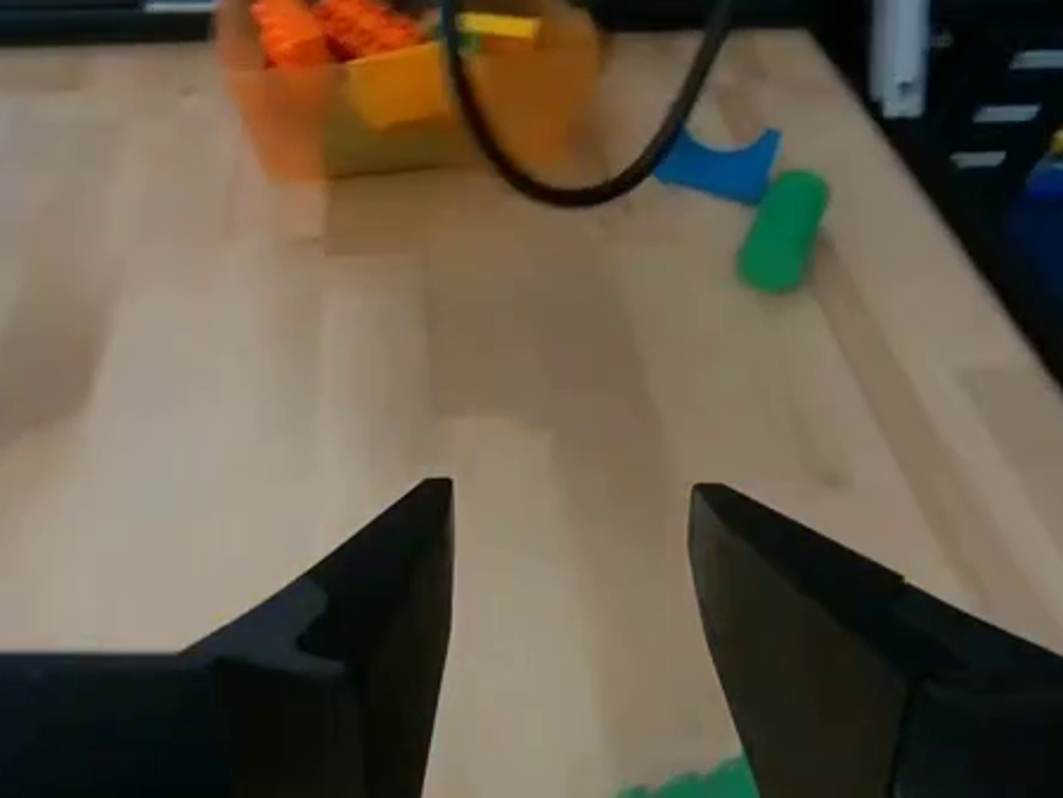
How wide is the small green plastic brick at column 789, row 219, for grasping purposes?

Approx. 31 millimeters.

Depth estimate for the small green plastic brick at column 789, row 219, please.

Approx. 359 millimeters.

